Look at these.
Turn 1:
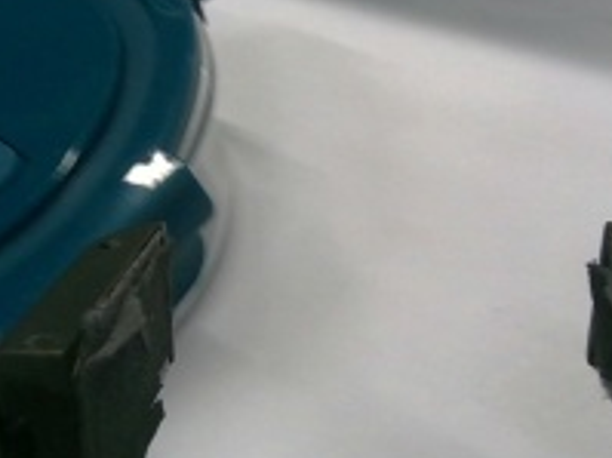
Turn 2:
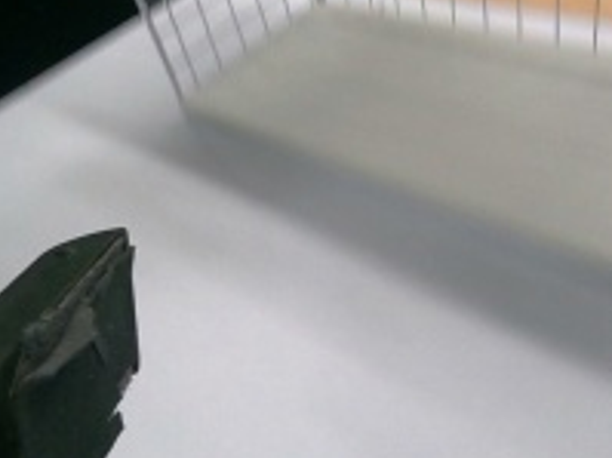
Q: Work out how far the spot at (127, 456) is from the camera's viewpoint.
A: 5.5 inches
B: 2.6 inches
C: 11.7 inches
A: C
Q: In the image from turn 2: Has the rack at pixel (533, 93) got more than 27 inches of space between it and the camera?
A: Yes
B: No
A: B
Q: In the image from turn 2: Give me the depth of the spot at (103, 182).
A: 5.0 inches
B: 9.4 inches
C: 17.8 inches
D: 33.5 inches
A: C
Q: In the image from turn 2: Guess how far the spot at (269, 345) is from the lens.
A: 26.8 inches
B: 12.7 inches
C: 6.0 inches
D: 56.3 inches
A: B
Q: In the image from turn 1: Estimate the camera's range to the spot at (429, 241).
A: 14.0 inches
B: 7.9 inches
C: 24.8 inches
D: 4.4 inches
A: B
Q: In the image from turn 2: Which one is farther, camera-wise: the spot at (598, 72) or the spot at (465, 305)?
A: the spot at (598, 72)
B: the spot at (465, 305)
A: A
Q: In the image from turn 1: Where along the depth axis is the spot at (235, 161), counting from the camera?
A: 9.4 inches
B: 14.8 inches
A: A
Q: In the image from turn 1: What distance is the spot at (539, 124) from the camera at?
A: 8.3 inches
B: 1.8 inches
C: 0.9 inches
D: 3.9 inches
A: A
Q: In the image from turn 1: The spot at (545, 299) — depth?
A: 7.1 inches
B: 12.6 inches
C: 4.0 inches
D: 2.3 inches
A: A
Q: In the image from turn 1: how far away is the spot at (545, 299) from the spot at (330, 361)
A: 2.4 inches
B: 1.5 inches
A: A
